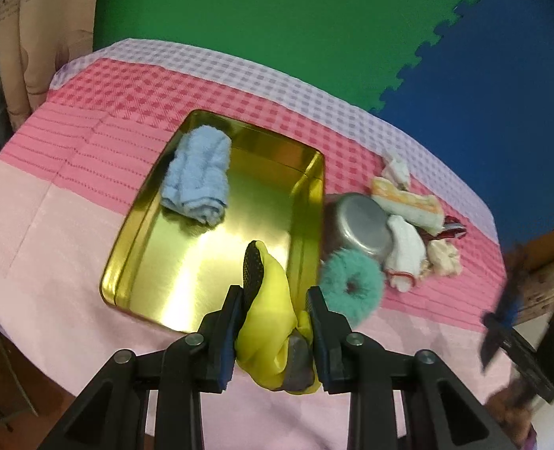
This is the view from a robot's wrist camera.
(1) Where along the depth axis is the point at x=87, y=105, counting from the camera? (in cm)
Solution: Roughly 26.5 cm
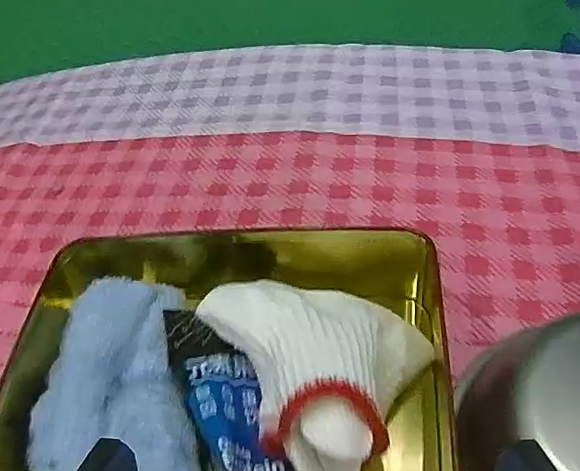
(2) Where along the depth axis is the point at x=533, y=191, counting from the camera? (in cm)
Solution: Roughly 31.2 cm
